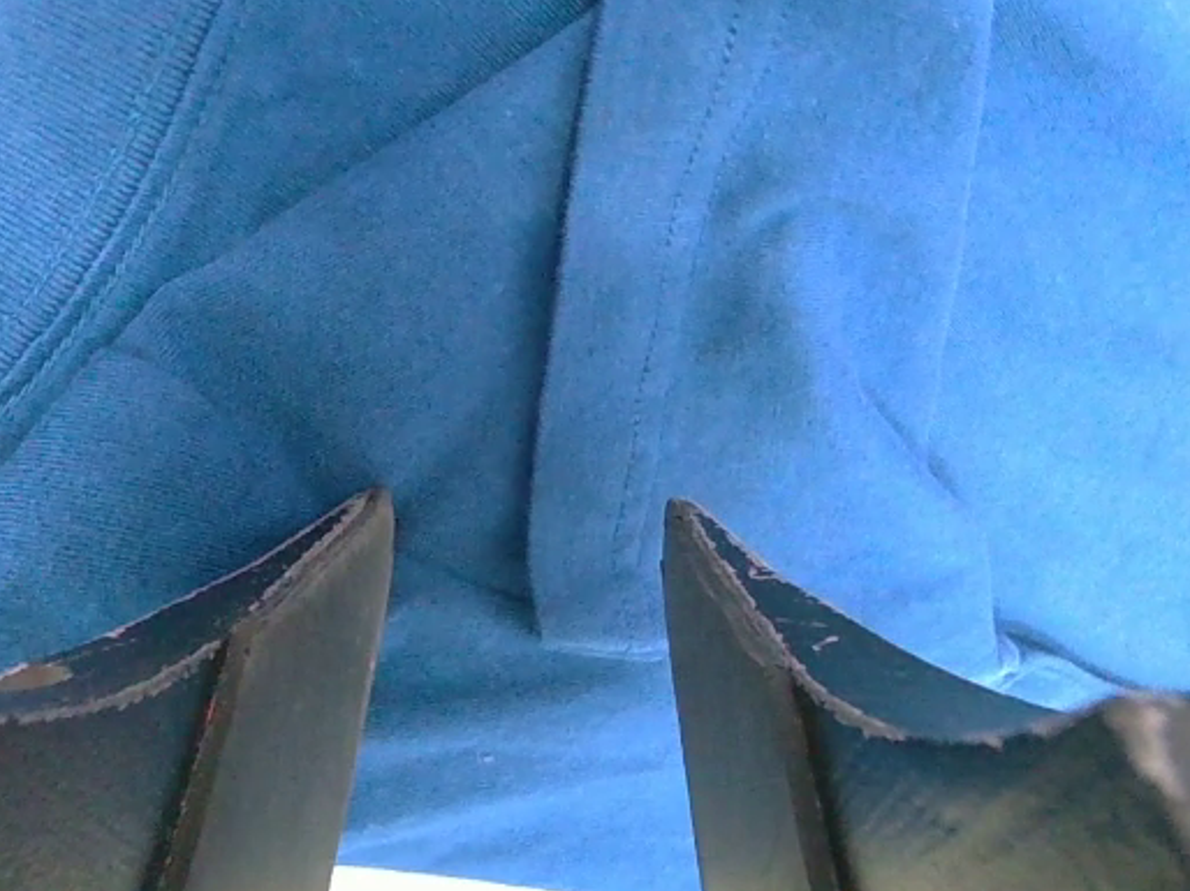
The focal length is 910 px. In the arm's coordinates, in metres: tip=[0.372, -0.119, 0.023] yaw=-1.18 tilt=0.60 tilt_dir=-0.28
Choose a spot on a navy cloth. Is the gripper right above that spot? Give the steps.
Navy cloth: pixel (829, 195)
Spot straight below the gripper: (511, 502)
Offset right in the picture ≈ 0.057 m
Offset up in the picture ≈ 0.048 m
Picture right, in the arm's axes = (cos(yaw), sin(yaw)) = (cos(-1.18), sin(-1.18)) = (0.381, -0.925)
Picture up, in the arm's axes = (-sin(yaw), cos(yaw)) = (0.925, 0.381)
Move = offset right × picture right + offset up × picture up = 0.057 × (0.381, -0.925) + 0.048 × (0.925, 0.381) = (0.066, -0.034) m
New position = tip + move = (0.372, -0.119) + (0.066, -0.034) = (0.438, -0.153) m
Distance to move = √(0.066² + (-0.034)²) = 0.074 m
Lined up (within 0.02 m)? 0.074 ≥ 0.02, so no
